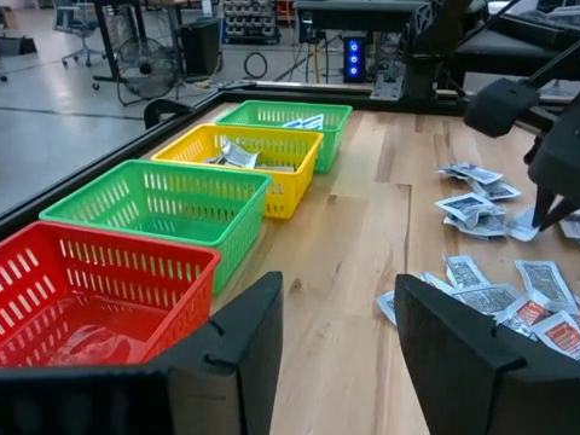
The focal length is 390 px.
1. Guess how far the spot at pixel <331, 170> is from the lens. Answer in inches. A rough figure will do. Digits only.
19
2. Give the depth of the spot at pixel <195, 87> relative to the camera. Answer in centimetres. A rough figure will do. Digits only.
402
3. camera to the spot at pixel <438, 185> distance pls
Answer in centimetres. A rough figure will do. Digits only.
45
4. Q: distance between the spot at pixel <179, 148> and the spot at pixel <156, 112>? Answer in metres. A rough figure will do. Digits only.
0.27
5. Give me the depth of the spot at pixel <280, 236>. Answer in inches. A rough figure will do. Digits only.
15
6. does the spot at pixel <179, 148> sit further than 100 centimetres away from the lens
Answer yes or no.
No.
